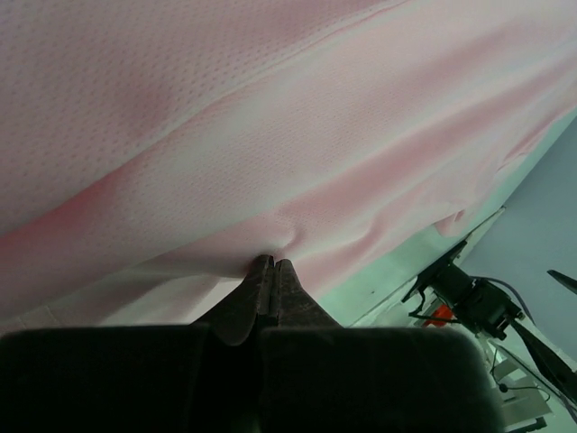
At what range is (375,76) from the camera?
0.13m

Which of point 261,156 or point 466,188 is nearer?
point 261,156

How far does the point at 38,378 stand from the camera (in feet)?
0.10

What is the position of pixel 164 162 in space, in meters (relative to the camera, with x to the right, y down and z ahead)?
(-0.030, -0.014, 0.084)

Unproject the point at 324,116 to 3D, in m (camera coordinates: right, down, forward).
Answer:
(0.011, -0.035, 0.119)

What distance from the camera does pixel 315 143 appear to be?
12.2 centimetres

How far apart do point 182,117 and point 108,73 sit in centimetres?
1.6

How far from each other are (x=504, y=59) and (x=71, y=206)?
0.24 meters

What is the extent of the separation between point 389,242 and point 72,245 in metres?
0.24

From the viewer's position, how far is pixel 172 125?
7.7 centimetres

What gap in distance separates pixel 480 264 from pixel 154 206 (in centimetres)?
98.7

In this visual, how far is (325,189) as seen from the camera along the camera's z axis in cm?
16.0

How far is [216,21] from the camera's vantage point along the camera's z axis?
0.245 feet

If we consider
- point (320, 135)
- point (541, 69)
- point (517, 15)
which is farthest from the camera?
point (541, 69)

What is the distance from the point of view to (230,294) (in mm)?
99

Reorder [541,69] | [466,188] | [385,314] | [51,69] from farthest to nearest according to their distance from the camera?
[385,314], [466,188], [541,69], [51,69]

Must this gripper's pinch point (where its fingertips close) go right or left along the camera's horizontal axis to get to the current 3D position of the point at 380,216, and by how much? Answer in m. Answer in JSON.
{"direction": "right", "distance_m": 0.066}

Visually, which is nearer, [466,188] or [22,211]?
[22,211]

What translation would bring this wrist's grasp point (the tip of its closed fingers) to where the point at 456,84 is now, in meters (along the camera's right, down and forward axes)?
(0.094, -0.089, 0.036)

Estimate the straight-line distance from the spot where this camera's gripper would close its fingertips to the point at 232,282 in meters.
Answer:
0.02

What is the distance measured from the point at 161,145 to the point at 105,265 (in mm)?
36

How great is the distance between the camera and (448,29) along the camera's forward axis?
148 mm

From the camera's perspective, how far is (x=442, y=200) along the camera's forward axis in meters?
0.31

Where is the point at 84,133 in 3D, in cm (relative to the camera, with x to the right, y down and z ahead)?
(-4.1, -1.8, 7.0)

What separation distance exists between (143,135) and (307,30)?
0.156 feet

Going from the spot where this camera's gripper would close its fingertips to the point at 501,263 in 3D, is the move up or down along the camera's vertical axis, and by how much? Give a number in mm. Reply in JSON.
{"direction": "down", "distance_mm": 89}
